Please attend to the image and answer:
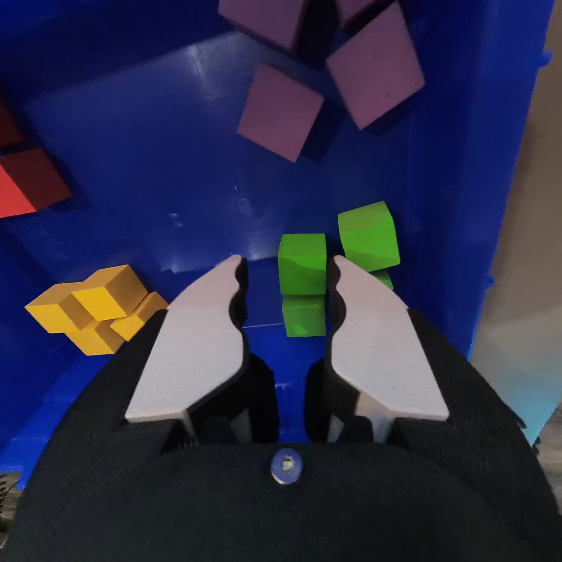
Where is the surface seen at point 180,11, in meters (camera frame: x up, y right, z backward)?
(0.107, -0.039, -0.109)

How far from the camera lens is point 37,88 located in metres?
0.13

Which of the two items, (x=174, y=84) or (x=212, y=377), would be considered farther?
(x=174, y=84)

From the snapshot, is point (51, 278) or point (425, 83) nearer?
point (425, 83)

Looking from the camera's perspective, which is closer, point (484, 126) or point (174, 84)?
point (484, 126)

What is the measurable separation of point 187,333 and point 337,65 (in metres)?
0.10

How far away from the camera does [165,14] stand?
0.11 metres

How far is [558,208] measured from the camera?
5.34 inches

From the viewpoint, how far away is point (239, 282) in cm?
11.3

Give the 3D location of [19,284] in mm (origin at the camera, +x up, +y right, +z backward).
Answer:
(-3, -182, -196)

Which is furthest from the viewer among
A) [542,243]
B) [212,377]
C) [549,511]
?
[542,243]

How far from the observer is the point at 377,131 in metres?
0.12

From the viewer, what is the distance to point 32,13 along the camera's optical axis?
4.34 inches

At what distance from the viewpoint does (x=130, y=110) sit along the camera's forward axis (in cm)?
13.2

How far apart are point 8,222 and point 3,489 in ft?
11.67

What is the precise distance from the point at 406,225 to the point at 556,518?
0.13m

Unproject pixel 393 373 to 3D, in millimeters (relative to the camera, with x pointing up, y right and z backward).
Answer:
(-24, 29, -70)

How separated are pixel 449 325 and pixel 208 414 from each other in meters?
0.12

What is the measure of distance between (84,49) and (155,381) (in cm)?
14.5

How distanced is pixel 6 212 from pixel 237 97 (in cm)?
13.1

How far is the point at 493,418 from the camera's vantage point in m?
0.06

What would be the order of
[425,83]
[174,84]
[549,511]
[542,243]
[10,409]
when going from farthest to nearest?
[10,409]
[542,243]
[174,84]
[425,83]
[549,511]

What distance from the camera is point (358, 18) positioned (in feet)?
0.30
